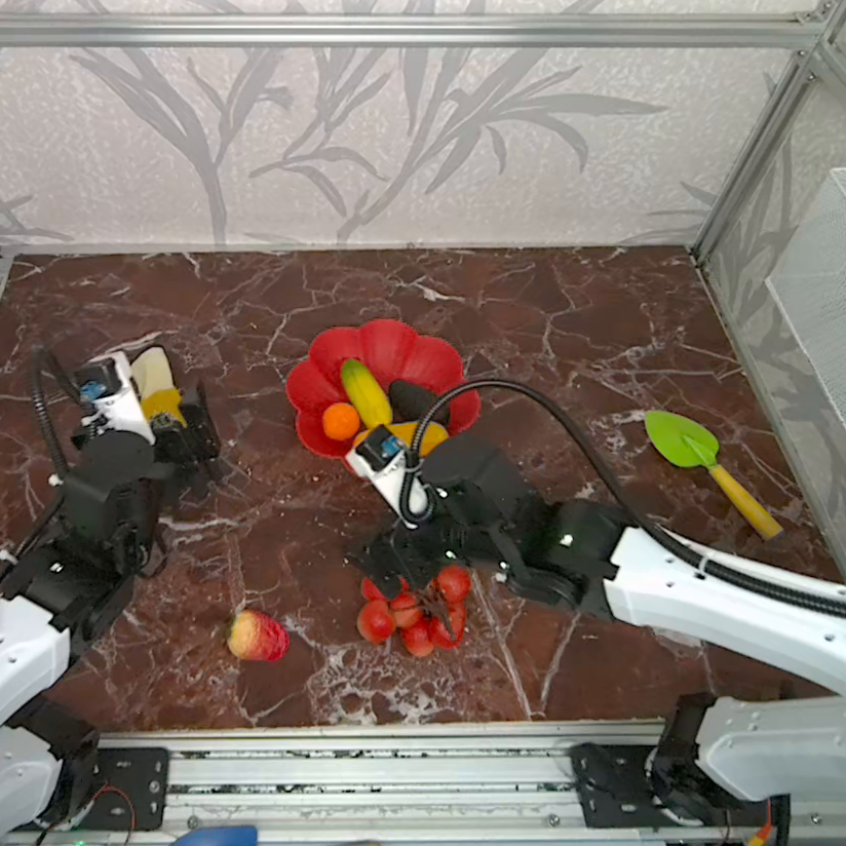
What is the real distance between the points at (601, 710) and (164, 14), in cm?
96.0
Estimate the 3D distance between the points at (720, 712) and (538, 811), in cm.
22.4
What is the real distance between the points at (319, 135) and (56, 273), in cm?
47.6
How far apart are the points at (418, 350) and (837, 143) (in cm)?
60.5
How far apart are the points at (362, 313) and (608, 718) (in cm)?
61.1
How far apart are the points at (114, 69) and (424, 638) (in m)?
0.814
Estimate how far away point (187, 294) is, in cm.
119.4
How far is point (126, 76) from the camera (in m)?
1.032
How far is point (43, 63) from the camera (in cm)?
101.7
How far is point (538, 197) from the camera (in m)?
1.217
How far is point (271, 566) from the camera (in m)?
0.909
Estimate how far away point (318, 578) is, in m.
0.897
